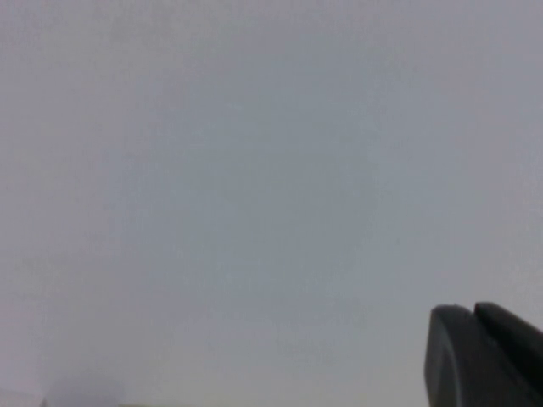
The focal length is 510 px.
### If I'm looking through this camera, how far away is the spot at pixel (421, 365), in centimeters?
about 54 cm

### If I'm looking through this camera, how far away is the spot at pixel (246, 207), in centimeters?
about 47 cm

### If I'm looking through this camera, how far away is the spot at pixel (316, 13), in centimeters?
about 42 cm

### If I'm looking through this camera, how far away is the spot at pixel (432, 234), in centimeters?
about 49 cm

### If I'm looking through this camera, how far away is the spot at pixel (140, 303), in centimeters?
about 51 cm

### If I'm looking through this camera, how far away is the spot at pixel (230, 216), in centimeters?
about 47 cm

